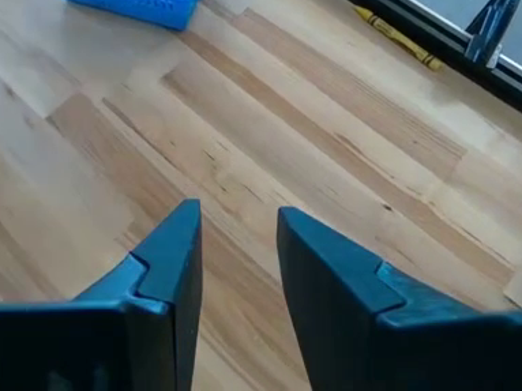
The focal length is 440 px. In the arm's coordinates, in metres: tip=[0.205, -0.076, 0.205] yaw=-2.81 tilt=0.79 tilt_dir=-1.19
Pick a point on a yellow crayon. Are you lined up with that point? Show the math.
Yellow crayon: at (425, 57)
Where the gripper would land if it went straight down: (237, 304)
Offset right in the picture ≈ 0.169 m
Offset up in the picture ≈ 0.204 m
Picture right, in the arm's axes = (cos(yaw), sin(yaw)) = (cos(-2.81), sin(-2.81)) = (-0.946, -0.326)
Picture up, in the arm's axes = (-sin(yaw), cos(yaw)) = (0.326, -0.946)
Move = offset right × picture right + offset up × picture up = 0.169 × (-0.946, -0.326) + 0.204 × (0.326, -0.946) = (-0.093, -0.248) m
Goal = tip + move = (0.205, -0.076) + (-0.093, -0.248) = (0.112, -0.324) m
Length of the move = √((-0.093)² + (-0.248)²) = 0.265 m
Lined up (within 0.02 m)? 0.265 ≥ 0.02, so no
